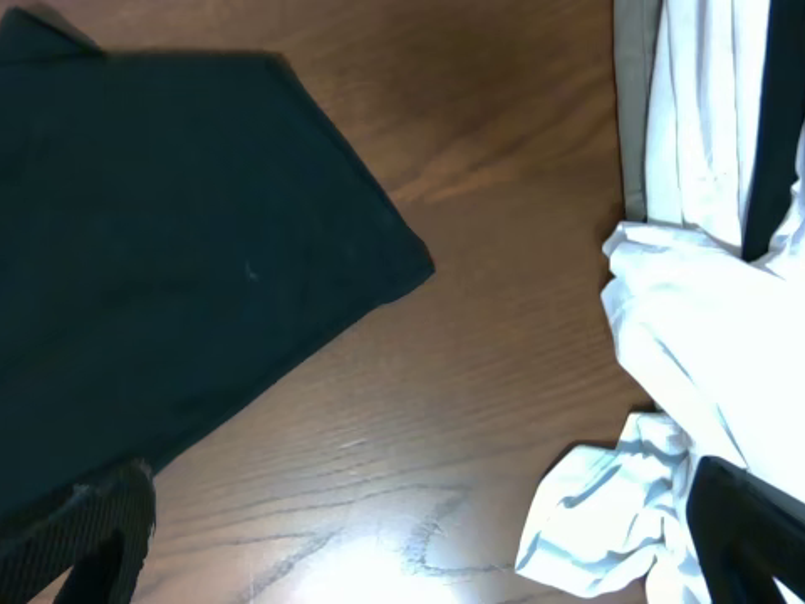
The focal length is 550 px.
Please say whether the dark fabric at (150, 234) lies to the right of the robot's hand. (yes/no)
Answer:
No
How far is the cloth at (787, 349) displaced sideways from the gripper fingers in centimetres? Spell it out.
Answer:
Nineteen centimetres right
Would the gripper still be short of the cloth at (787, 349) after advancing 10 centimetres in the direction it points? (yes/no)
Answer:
Yes
